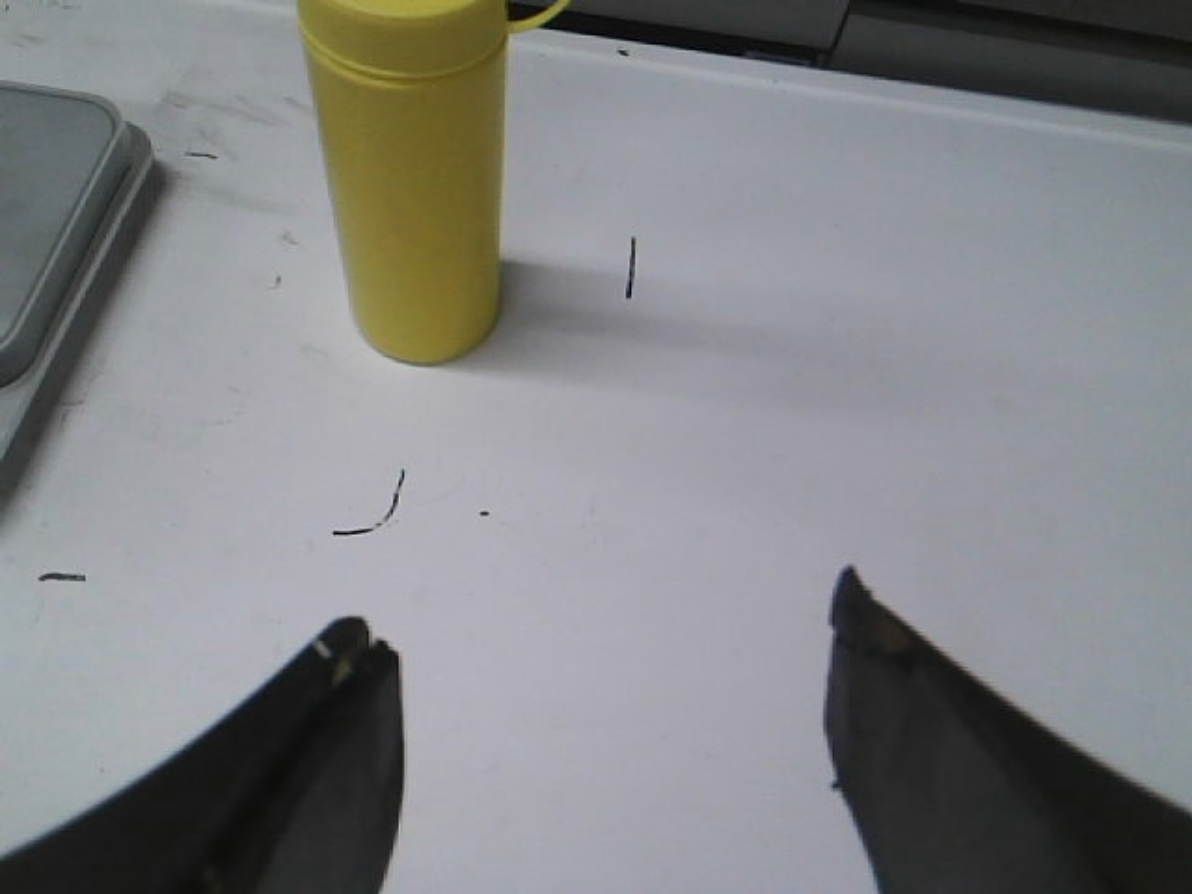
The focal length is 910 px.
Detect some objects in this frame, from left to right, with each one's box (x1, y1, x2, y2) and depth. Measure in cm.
gray metal tray: [0, 82, 153, 454]; 37.3 cm
yellow cylindrical container: [298, 0, 568, 363]; 27.1 cm

